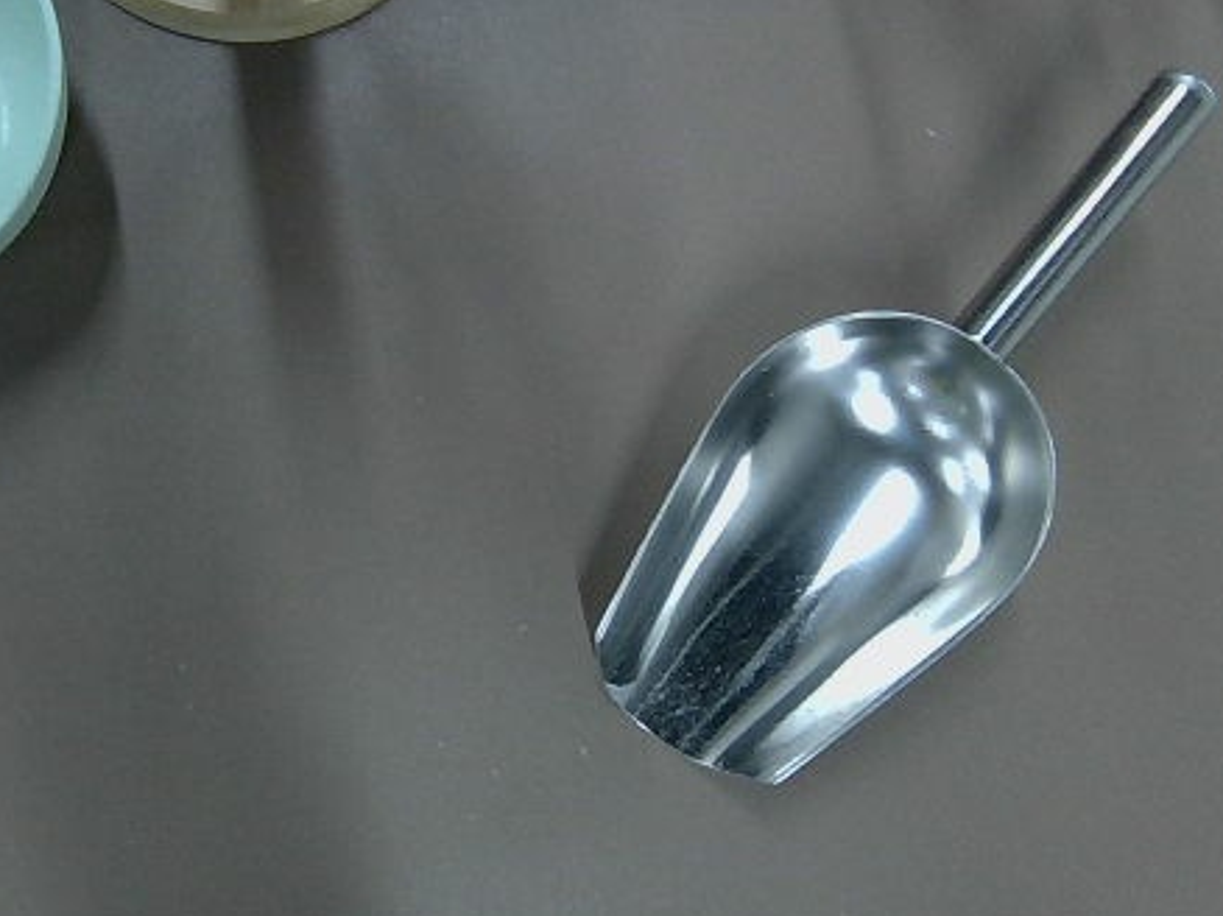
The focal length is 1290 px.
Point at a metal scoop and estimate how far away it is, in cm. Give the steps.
Position in the image: (855, 512)
Endpoints: (843, 315), (1044, 541)
Apparent span = √((1044 − 843)² + (541 − 315)²) = 302 px
Physical span ≈ 8.5 cm
Depth = focal length × physical span ÷ apparent span = 1290 × 8.5 ÷ 302 = 36.3 cm
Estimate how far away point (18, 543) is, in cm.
40.0
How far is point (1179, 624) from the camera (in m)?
0.403
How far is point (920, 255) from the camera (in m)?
0.410
